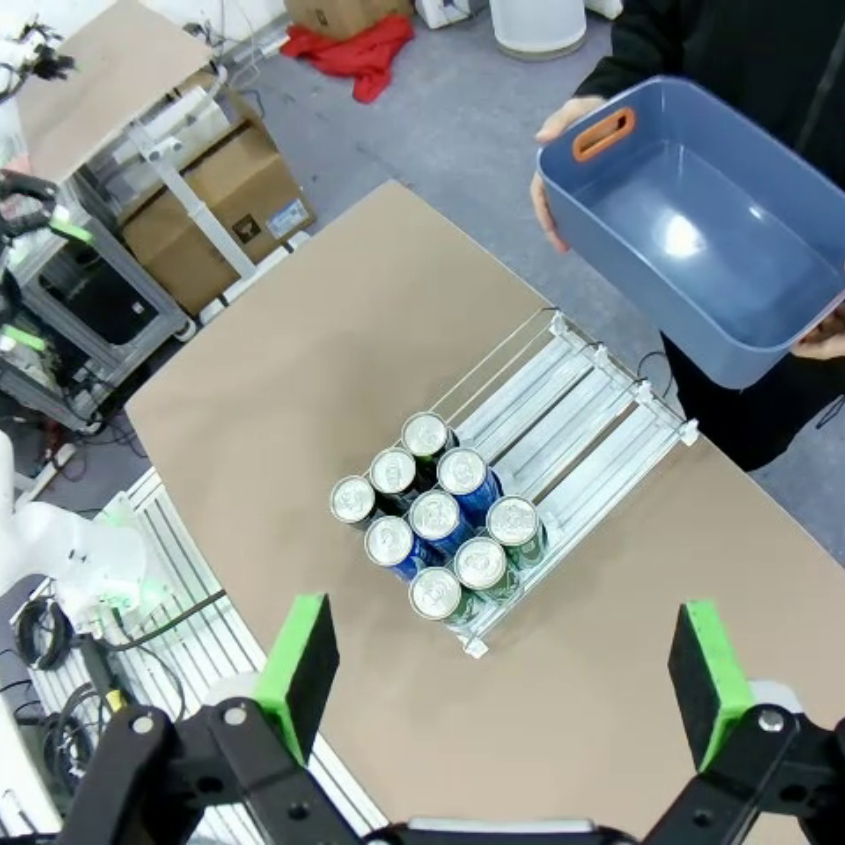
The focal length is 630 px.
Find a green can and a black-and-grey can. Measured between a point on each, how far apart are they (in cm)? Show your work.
Green can: at (516, 523), depth ≈ 61.5 cm
Black-and-grey can: at (356, 509), depth ≈ 66.4 cm
Gap in the image plane ≈ 16.9 cm
Depth gap = 66.4 − 61.5 = 4.9 cm
Total distance = √(gap in the image plane² + depth gap²) = √(16.9² + 4.9²) = 17.6 cm
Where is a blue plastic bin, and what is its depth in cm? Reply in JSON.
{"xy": [689, 206], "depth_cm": 60.8}
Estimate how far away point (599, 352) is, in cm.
80.2
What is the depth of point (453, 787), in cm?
65.4
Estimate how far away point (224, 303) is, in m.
2.097
